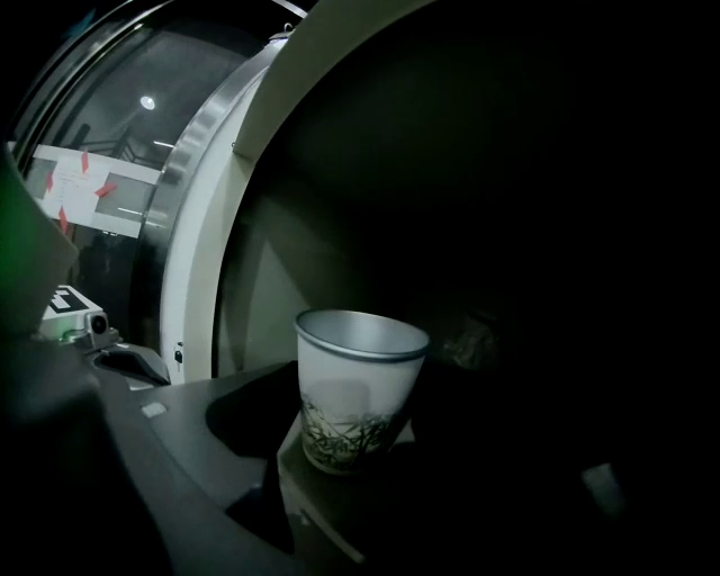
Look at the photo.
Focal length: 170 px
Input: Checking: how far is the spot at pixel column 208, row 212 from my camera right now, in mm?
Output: 107 millimetres
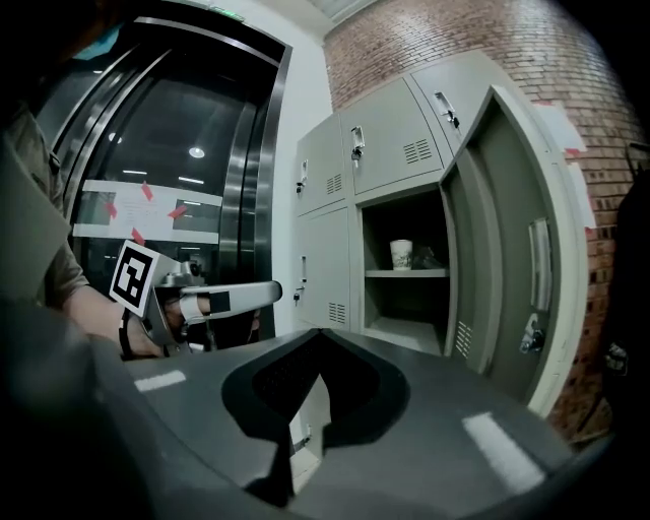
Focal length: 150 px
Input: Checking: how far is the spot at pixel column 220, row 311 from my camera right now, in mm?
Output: 128 millimetres
